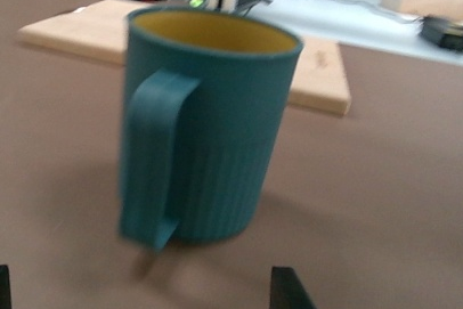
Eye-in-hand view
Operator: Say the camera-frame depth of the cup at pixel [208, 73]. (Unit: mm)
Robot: 169 millimeters.
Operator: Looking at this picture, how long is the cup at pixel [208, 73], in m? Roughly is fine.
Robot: 0.12 meters.
